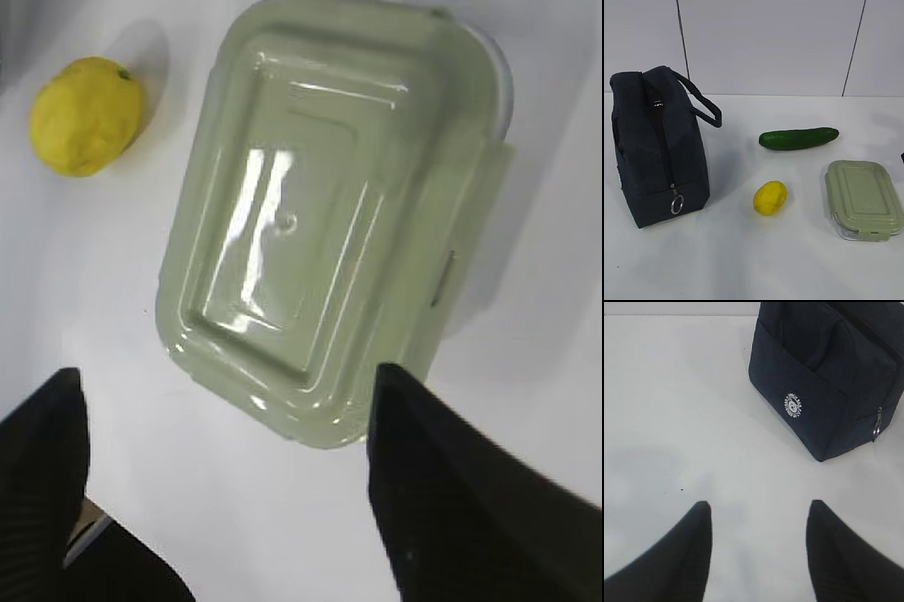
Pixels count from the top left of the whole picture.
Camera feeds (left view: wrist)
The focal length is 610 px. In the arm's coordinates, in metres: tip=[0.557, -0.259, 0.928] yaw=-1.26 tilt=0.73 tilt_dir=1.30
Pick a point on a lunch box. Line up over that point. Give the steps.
Lunch box: at (328, 224)
Spot straight below the gripper: (392, 345)
Gap right in the picture ≈ -0.021 m
Gap up in the picture ≈ 0.038 m
Picture right, in the arm's axes = (cos(yaw), sin(yaw)) = (cos(-1.26), sin(-1.26)) = (0.306, -0.952)
Picture up, in the arm's axes = (-sin(yaw), cos(yaw)) = (0.952, 0.306)
Move = gap right × picture right + gap up × picture up = -0.021 × (0.306, -0.952) + 0.038 × (0.952, 0.306) = (0.030, 0.032) m
Target = tip + move = (0.557, -0.259) + (0.030, 0.032) = (0.587, -0.227) m
Length of the move = √(0.030² + 0.032²) = 0.044 m
Lined up to begin with (within 0.02 m)? 0.044 ≥ 0.02, so no
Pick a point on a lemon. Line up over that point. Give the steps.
Lemon: at (84, 116)
Spot straight below the gripper: (392, 345)
Gap right in the picture ≈ -0.157 m
Gap up in the picture ≈ 0.093 m
Picture right, in the arm's axes = (cos(yaw), sin(yaw)) = (cos(-1.26), sin(-1.26)) = (0.306, -0.952)
Picture up, in the arm's axes = (-sin(yaw), cos(yaw)) = (0.952, 0.306)
Move = gap right × picture right + gap up × picture up = -0.157 × (0.306, -0.952) + 0.093 × (0.952, 0.306) = (0.040, 0.178) m
Target = tip + move = (0.557, -0.259) + (0.040, 0.178) = (0.597, -0.081) m
Length of the move = √(0.040² + 0.178²) = 0.182 m
Lined up to begin with (within 0.02 m)? 0.182 ≥ 0.02, so no
